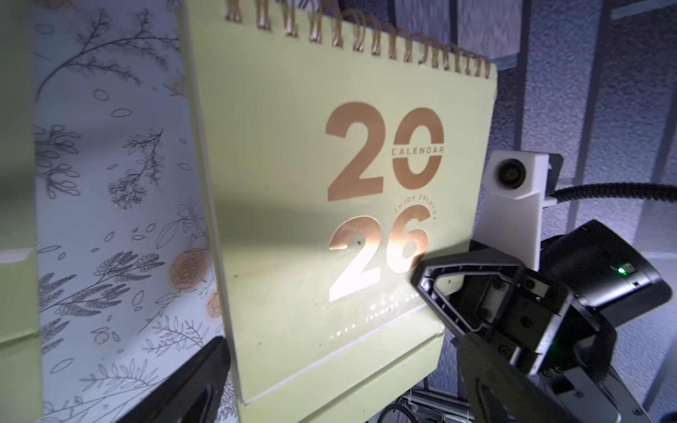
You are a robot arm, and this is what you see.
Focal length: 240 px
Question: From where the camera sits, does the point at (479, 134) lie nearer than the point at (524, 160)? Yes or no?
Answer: yes

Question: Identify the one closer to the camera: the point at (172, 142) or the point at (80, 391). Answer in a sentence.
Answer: The point at (80, 391) is closer to the camera.

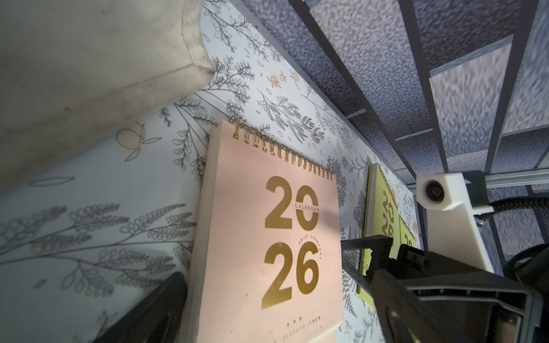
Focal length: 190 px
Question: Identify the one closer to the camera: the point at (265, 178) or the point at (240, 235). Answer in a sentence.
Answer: The point at (240, 235) is closer to the camera.

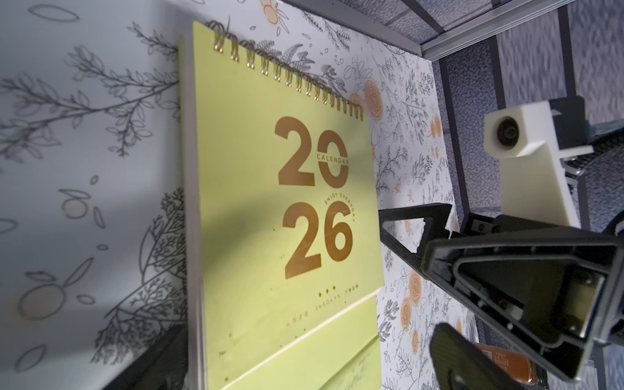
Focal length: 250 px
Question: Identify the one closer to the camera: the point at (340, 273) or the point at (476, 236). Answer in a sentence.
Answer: The point at (476, 236) is closer to the camera.

